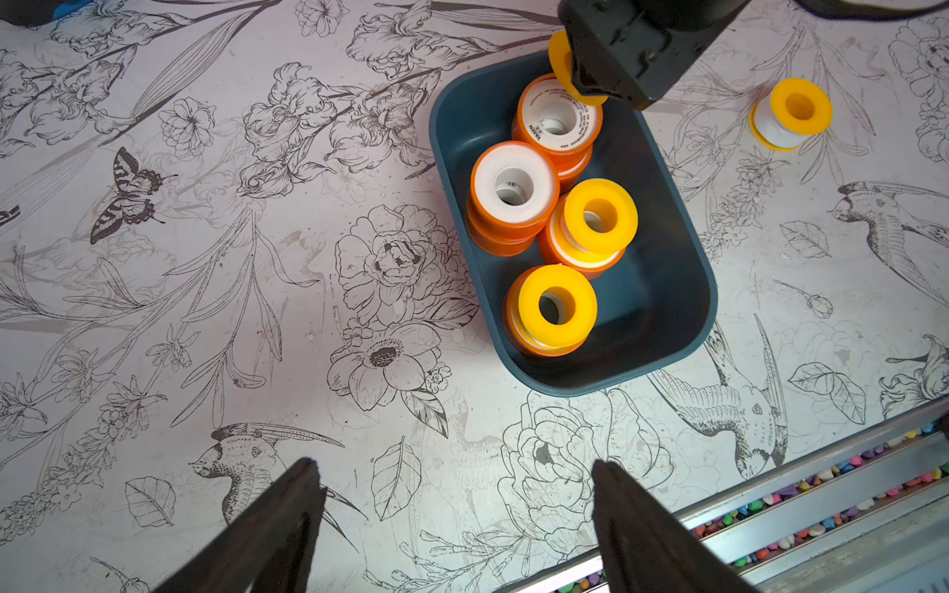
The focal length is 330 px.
In terms of horizontal position, is the gripper to the right of the yellow spool @ (561, 68)? Write 1 for yes and 0 for no. Answer: 0
Would the gripper fingertips overshoot the yellow spool @ (561, 68) given a forward move of 0.1 meters? Write 1 for yes and 0 for no. Answer: 0
Which way, up or down in the image, would the yellow spool @ (561, 68) have to slide to end up at the yellow-flanged spool @ (588, 233)? Answer: down
What sideways direction in this view does the yellow-flanged spool @ (588, 233) need to be moved for it to be in line with the gripper? Answer: left
